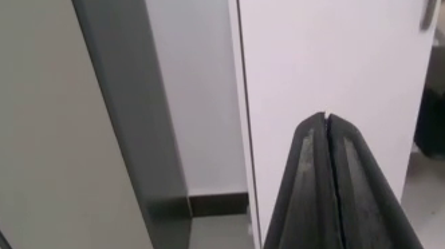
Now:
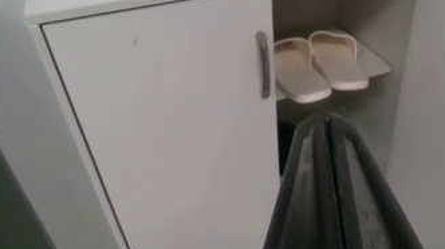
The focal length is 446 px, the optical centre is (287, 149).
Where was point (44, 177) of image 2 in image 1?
[186, 98]
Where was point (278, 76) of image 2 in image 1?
[436, 22]
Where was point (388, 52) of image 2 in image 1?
out of view
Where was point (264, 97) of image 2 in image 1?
[423, 30]
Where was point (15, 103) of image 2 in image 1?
[177, 20]
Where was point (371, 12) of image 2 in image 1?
out of view
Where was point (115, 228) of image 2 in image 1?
[249, 140]
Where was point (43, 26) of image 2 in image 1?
out of view
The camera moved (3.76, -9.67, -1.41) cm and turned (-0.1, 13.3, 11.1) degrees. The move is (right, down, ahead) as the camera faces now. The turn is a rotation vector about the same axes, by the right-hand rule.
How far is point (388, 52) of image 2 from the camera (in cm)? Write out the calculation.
Same point in image 1: out of view, so can't triangulate
Estimated depth ≈ 72.6 cm
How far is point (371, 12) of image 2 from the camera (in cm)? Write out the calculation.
Same point in image 1: out of view, so can't triangulate
Estimated depth ≈ 74.6 cm
